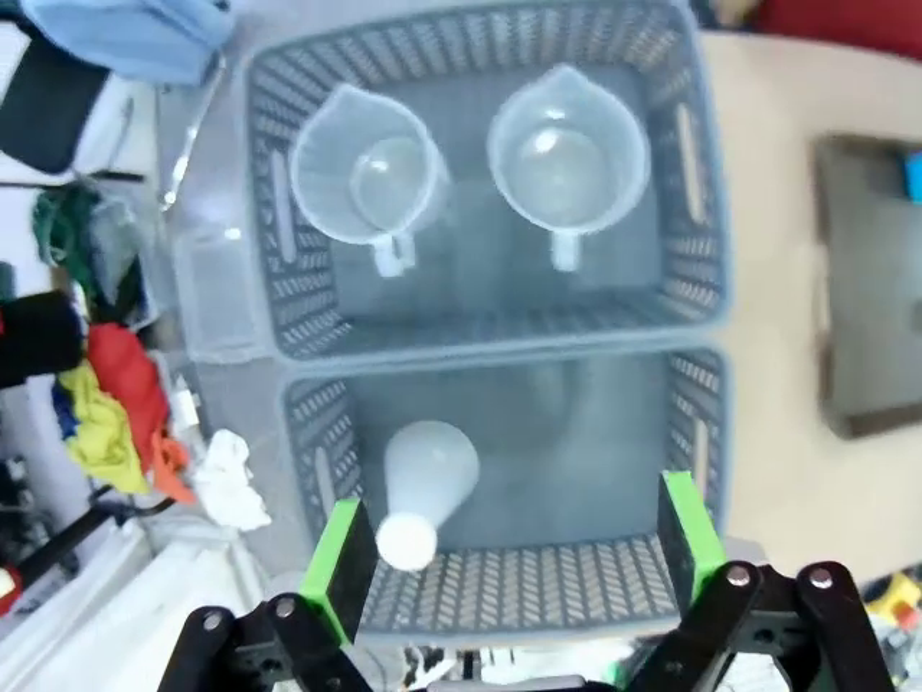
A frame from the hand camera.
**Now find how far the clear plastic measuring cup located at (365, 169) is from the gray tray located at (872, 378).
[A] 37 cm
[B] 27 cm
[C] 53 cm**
C

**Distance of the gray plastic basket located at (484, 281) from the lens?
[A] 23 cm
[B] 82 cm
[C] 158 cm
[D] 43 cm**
D

